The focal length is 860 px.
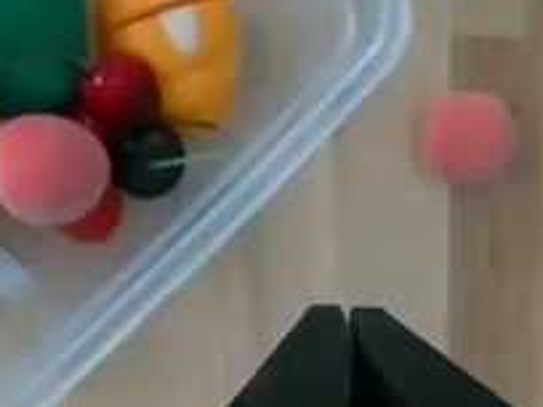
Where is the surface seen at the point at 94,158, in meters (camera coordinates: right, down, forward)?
(-0.050, -0.013, 0.246)

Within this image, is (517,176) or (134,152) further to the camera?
(517,176)

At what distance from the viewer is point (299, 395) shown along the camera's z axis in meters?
0.078

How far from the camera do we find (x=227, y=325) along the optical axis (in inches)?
11.65

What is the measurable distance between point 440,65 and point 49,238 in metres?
0.149

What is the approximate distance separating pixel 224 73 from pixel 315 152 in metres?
0.051

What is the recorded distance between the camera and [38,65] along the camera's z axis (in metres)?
0.249

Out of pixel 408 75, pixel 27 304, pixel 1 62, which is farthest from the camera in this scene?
pixel 408 75

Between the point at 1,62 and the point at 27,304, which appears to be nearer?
the point at 1,62

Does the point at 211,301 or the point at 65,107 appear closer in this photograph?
the point at 65,107

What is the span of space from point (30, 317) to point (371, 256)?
11.8 cm

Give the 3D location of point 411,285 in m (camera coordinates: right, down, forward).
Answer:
(0.050, 0.029, 0.308)

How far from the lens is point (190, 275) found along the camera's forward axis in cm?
29.4

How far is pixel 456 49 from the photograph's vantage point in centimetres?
31.1

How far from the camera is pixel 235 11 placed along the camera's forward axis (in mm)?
272

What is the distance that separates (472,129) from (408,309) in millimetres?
69

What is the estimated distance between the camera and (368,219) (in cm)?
30.5

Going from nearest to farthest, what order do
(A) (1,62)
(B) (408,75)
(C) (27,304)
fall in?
(A) (1,62) → (C) (27,304) → (B) (408,75)

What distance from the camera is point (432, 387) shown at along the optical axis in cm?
8.1

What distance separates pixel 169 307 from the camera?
293 millimetres

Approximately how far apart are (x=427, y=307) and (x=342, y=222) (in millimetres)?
44

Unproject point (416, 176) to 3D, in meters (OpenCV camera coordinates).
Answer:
(0.052, -0.010, 0.309)
